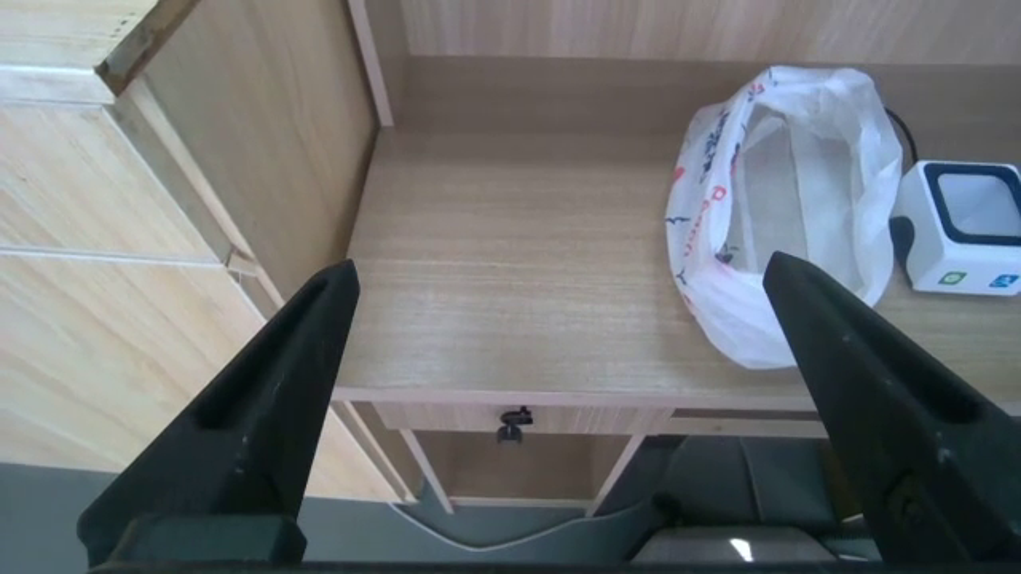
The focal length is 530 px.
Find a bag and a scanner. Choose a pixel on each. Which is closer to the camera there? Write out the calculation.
Bag: pixel (792, 182), depth ≈ 53.8 cm
Scanner: pixel (965, 224), depth ≈ 44.3 cm
Depths: 44.3 < 53.8
Closer: scanner
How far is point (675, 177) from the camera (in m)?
0.511
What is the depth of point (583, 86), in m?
0.634
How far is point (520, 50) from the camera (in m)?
0.656
